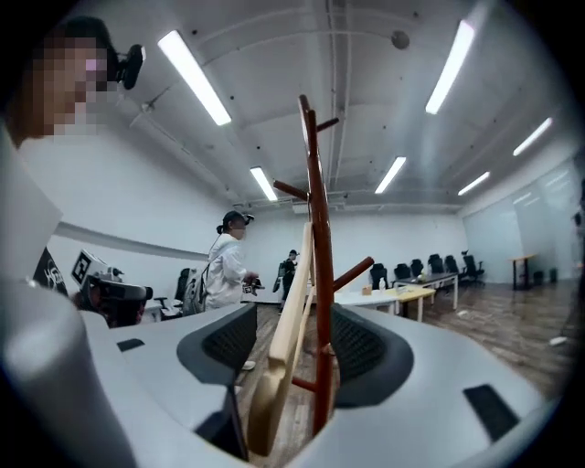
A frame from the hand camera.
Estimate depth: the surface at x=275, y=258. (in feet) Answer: The depth is 13.8 ft.
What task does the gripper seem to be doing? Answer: Handling a wooden hanger at a coat rack
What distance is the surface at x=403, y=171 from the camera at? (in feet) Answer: Roughly 10.3 ft from the viewpoint.
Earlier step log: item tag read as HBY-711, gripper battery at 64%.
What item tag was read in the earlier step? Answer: HBY-711
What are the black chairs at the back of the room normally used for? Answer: Sitting on
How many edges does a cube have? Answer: A cube has twelve edges.
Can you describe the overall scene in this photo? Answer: A wide-angle camera looks across a large white-walled room with bright ceiling lights, tables and dark office chairs. A reddish-brown pole with pegs stands in front, with a pale wooden piece beside it. People are also in the room, including one in a white top and dark cap.
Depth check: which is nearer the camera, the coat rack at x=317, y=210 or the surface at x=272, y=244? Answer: The coat rack at x=317, y=210, it seems.
